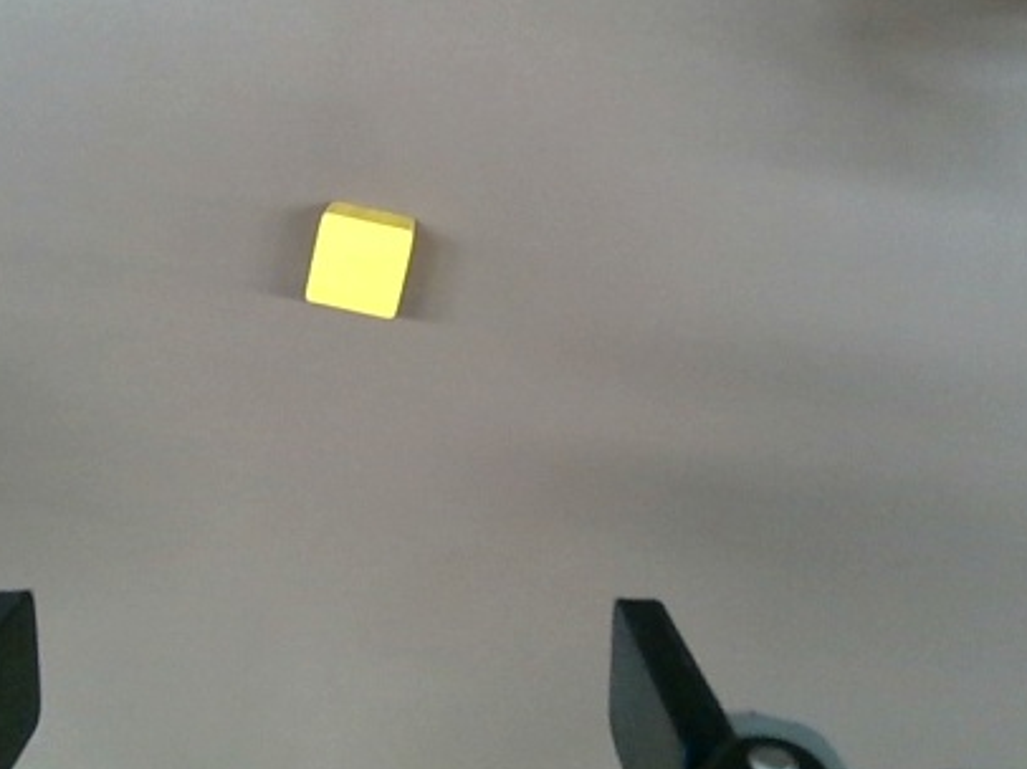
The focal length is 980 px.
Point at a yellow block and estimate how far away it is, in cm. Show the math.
Pixel: (368, 244)
Edges: (350, 308), (372, 207)
Size in the image = sqrt((372 - 350)^2 + (308 - 207)^2) = 103 px
True size: about 5.6 cm
Distance = focal length * true size / size in the image = 980 * 5.6 / 103 = 53.3 cm
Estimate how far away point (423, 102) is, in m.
0.547
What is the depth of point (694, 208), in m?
0.553
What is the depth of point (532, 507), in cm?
59.1
